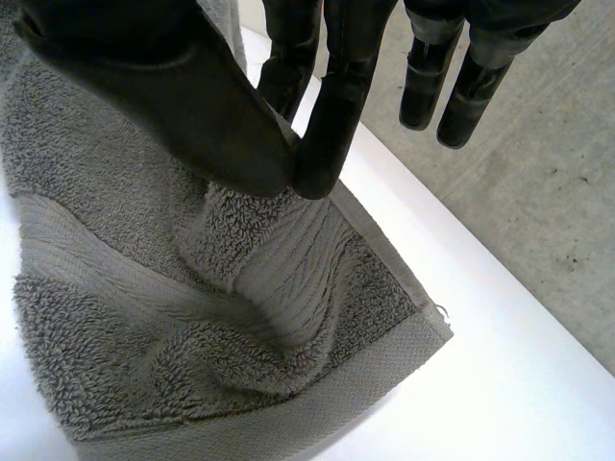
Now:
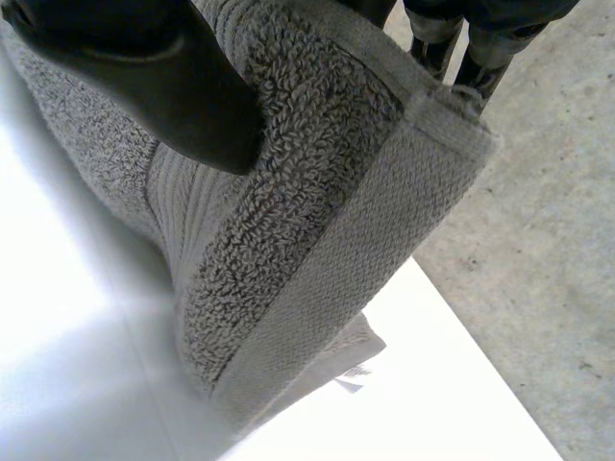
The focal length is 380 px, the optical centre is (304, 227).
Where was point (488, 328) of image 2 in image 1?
[602, 335]
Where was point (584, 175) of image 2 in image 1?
out of view
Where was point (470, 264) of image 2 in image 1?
[570, 264]
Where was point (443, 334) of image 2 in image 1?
[553, 346]
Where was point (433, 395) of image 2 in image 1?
[566, 423]
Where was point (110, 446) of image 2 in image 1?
out of view
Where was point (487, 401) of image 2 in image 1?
out of view
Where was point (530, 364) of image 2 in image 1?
out of view
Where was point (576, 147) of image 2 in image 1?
out of view
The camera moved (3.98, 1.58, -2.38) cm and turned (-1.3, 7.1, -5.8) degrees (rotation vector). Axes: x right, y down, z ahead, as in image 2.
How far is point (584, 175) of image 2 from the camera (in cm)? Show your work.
Same point in image 1: out of view, so can't triangulate
Estimated depth ≈ 53.6 cm
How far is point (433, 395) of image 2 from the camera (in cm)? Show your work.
Same point in image 1: (566, 423)
Lens distortion: small
Corrected for the turn = (566, 423) rotated by (1.3, -7.1, 5.8) degrees = (481, 420)
Disparity in x = 481 − 433 = 48 px
Pixels from centre = 481 − 304 = 177 px
Depth = (focal length × move right − pixels from centre × move ahead) ÷ disparity = (380 × 3.98 − 177 × (-2.38)) ÷ 48 = (1512.4 − (-421.26)) ÷ 48 = 1933.66 ÷ 48 = 40.3 cm
